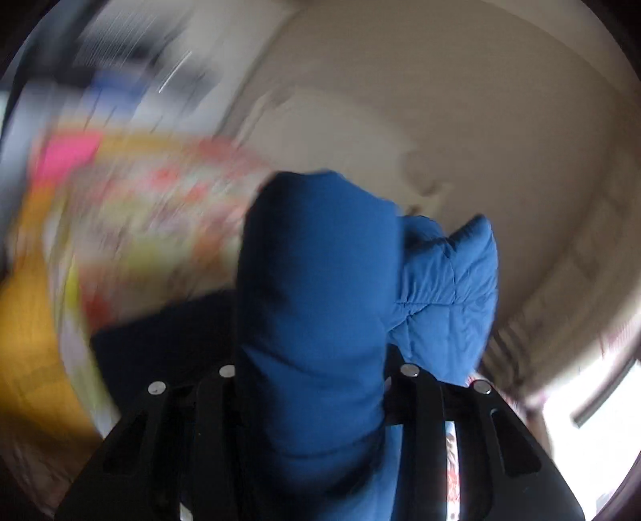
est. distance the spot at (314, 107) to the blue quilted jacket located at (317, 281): 64.5 in
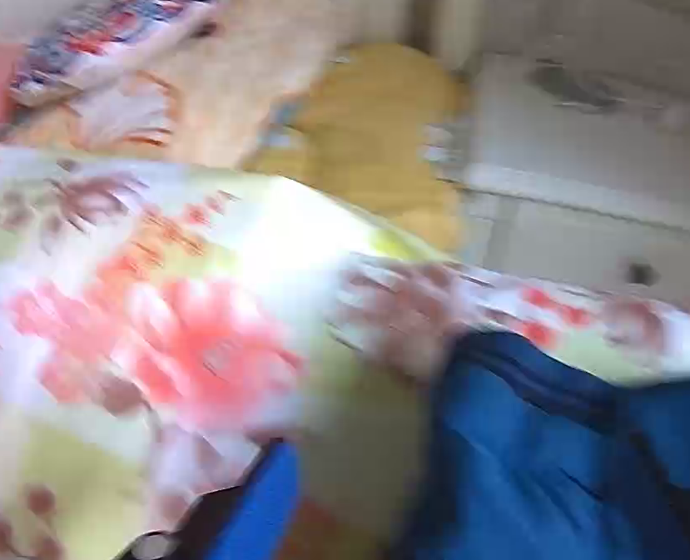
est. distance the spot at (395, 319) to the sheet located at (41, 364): 6.6 in
